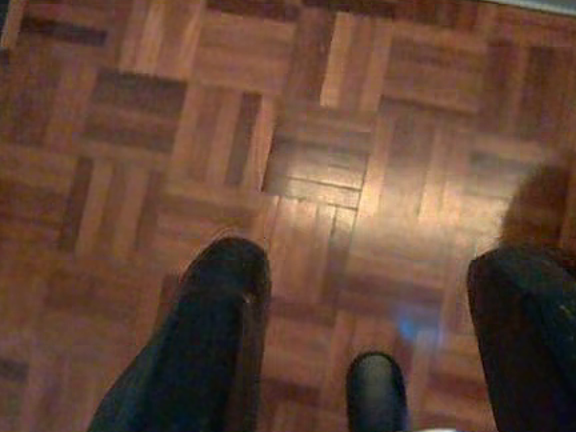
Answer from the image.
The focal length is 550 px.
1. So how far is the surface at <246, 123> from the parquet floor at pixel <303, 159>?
8.4 cm
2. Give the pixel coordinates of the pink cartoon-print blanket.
can't see any pink cartoon-print blanket
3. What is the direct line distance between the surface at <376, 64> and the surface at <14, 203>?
48.5 cm
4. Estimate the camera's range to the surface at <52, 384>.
67.7 cm
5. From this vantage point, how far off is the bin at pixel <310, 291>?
not in the image
